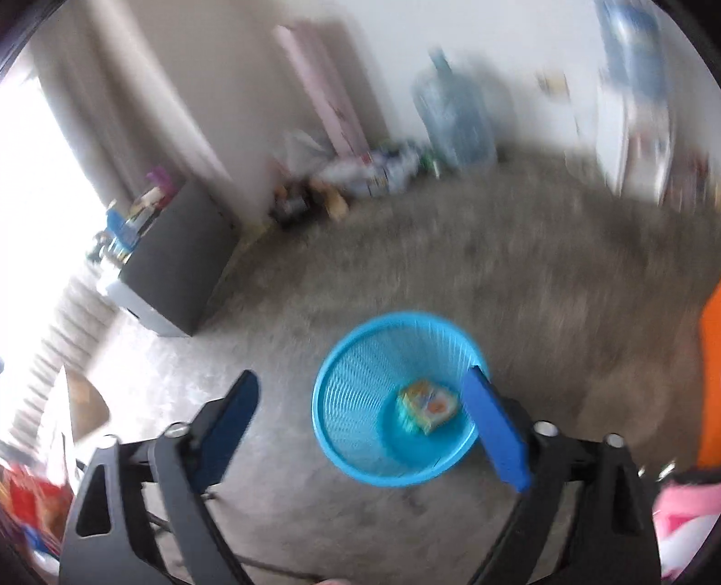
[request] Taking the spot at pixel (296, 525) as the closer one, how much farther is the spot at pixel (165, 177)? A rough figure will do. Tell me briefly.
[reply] The spot at pixel (165, 177) sits 470 mm further back.
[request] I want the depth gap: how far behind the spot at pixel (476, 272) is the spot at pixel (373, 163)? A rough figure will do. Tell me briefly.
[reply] Just about 349 mm.
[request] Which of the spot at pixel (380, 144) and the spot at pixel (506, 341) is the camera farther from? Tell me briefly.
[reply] I'd go with the spot at pixel (380, 144).
